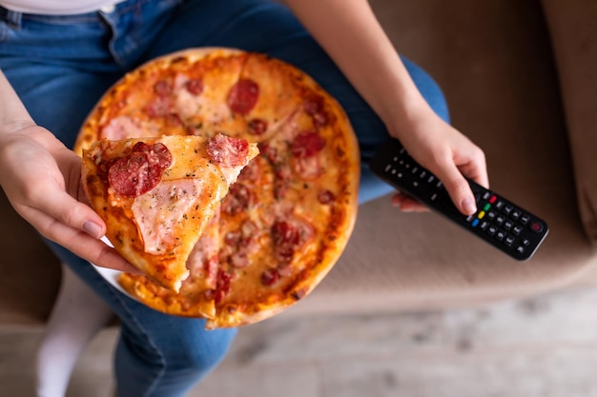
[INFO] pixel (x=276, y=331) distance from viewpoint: 125.8 centimeters
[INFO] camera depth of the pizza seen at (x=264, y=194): 94.9 centimeters
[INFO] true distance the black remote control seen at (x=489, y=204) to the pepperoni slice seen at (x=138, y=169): 35.6 centimeters
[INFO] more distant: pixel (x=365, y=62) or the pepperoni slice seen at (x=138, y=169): Pixel (x=365, y=62)
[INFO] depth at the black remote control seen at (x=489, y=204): 89.0 centimeters
